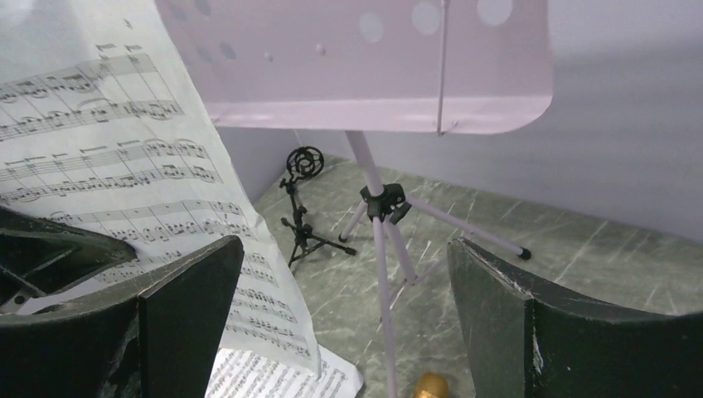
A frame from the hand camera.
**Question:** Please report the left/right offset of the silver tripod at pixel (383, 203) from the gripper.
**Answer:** Right 38 millimetres

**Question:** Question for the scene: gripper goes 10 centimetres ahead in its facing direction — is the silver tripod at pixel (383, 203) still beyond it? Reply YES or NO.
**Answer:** YES

